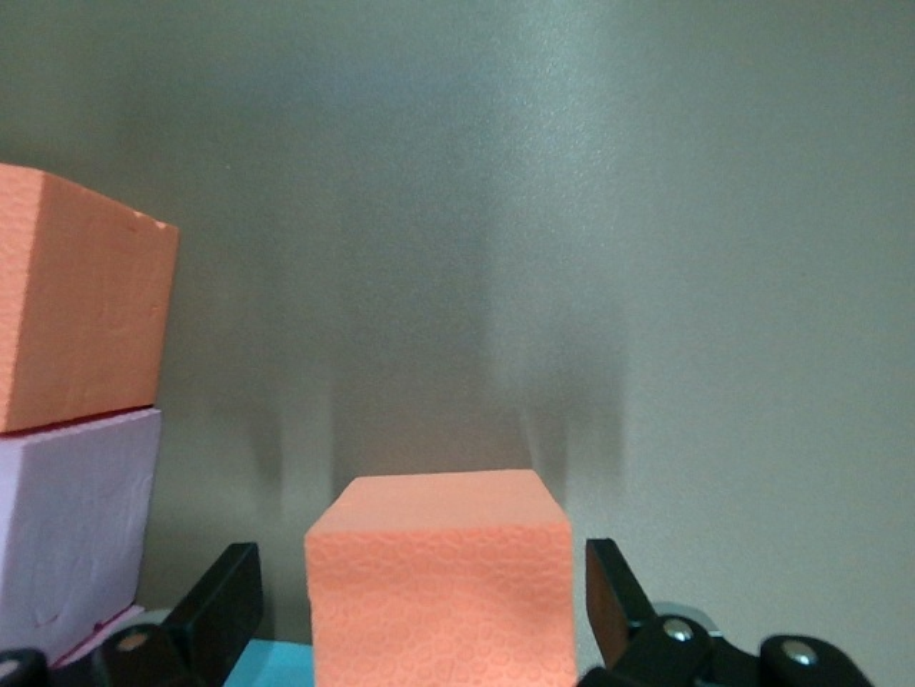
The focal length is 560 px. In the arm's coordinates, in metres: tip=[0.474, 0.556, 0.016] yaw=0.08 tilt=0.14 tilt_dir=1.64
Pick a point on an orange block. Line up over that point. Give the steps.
Orange block: at (439, 573)
Spot straight below the gripper: (424, 547)
Error right in the picture ≈ 0.006 m
Error up in the picture ≈ 0.008 m, after correcting for the viewing angle (in raw pixels, the point is below the landing spot)
Picture right, in the arm's axes = (cos(yaw), sin(yaw)) = (cos(0.08), sin(0.08)) = (0.997, 0.080)
Picture up, in the arm's axes = (-sin(yaw), cos(yaw)) = (-0.080, 0.997)
Move = error right · picture right + error up · picture up = 0.006 · (0.997, 0.080) + 0.008 · (-0.080, 0.997) = (0.005, 0.008) m
Goal = tip + move = (0.474, 0.556) + (0.005, 0.008) = (0.479, 0.564) m
Length of the move = √(0.005² + 0.008²) = 0.009 m
Already lined up (within 0.02 m)? 0.009 < 0.02, so yes
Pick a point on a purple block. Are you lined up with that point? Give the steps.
Purple block: at (77, 480)
Spot straight below the gripper: (424, 547)
Error right in the picture ≈ -0.089 m
Error up in the picture ≈ 0.025 m
Picture right, in the arm's axes = (cos(yaw), sin(yaw)) = (cos(0.08), sin(0.08)) = (0.997, 0.080)
Picture up, in the arm's axes = (-sin(yaw), cos(yaw)) = (-0.080, 0.997)
Move = error right · picture right + error up · picture up = -0.089 · (0.997, 0.080) + 0.025 · (-0.080, 0.997) = (-0.091, 0.018) m
Goal = tip + move = (0.474, 0.556) + (-0.091, 0.018) = (0.383, 0.574) m
Length of the move = √((-0.091)² + 0.018²) = 0.093 m
Lined up (within 0.02 m)? 0.093 ≥ 0.02, so no
